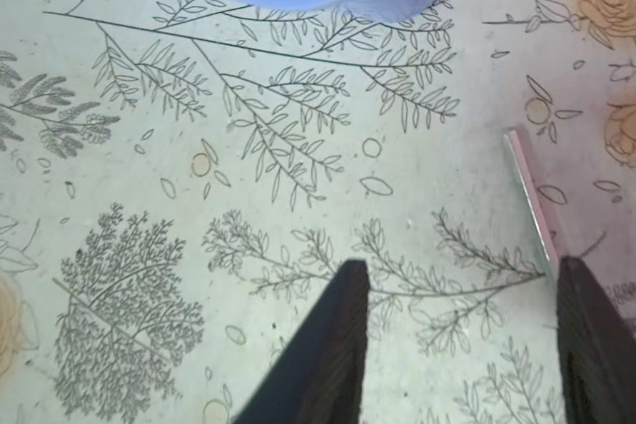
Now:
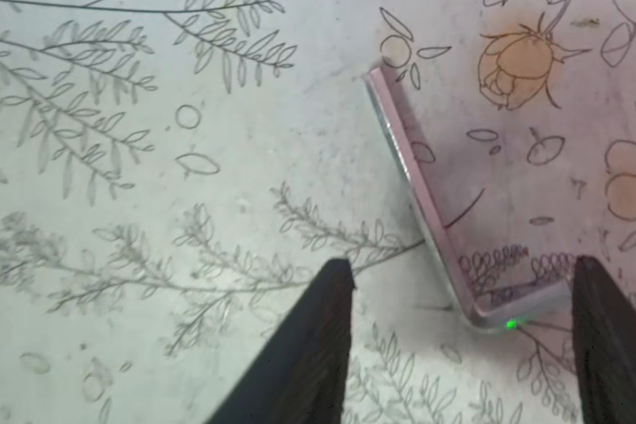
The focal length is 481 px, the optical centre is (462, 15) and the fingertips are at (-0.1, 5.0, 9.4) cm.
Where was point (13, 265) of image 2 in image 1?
[227, 252]
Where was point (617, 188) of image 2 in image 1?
out of view
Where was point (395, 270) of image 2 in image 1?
[529, 292]
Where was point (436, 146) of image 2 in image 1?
[568, 191]
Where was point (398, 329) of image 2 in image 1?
[530, 344]
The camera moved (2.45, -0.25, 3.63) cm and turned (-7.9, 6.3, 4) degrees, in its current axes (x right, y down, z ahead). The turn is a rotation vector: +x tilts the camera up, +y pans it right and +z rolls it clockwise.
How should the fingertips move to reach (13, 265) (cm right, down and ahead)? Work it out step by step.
Same point in image 1: (227, 252)
Lens distortion: small
Without the rotation = (227, 252) rotated by (7.9, -6.3, -4) degrees = (190, 203)
Disparity in x = 190 − 13 = 177 px
Pixels from centre = 190 − 462 = -272 px
Depth = (focal length × move right − pixels from centre × move ahead) ÷ disparity = (481 × 2.45 − (-272) × 3.63) ÷ 177 = (1178.45 − (-987.36)) ÷ 177 = 2165.81 ÷ 177 = 12.2 cm
Right of the camera ≈ -11.4 cm
Down from the camera ≈ 6.0 cm
From the fingertips = (right, down, depth) − fingertips = (-11.4, 6.0, 12.2) − (-0.1, 5.0, 9.4) = (-11.3, 1.0, 2.8) cm
Between the fingers? no
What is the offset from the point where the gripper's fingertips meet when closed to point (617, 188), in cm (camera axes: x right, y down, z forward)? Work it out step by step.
Same point in image 1: out of view, so can't triangulate
Estimated depth ≈ 11.3 cm
Right of the camera ≈ 3.7 cm
Down from the camera ≈ 3.8 cm
From the fingertips = (right, down, depth) − fingertips = (3.7, 3.8, 11.3) − (-0.1, 5.0, 9.4) = (3.8, -1.2, 1.9) cm
Between the fingers? no
